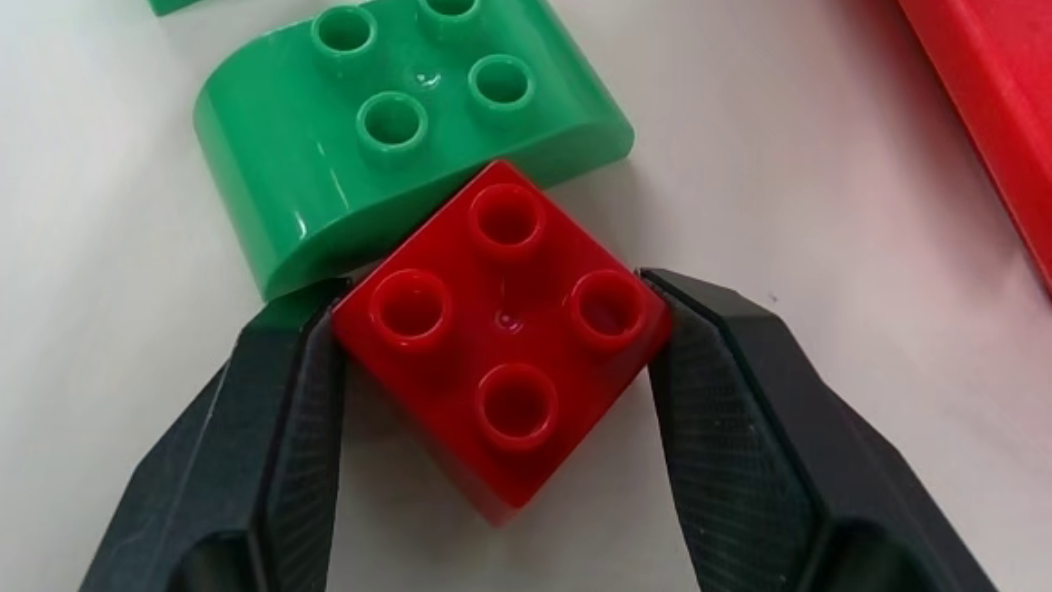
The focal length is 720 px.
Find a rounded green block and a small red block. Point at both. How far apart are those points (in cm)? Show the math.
Rounded green block: pixel (409, 122), depth ≈ 9.3 cm
Small red block: pixel (506, 329), depth ≈ 8.5 cm
Offset across the image ≈ 2.9 cm
Depth offset = 9.3 - 8.5 = 0.8 cm
Distance = √(offset across the image² + depth offset²) = √(2.9² + 0.8²) = 3.0 cm
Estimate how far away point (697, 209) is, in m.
0.117
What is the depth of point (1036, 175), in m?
0.104
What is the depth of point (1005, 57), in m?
0.108
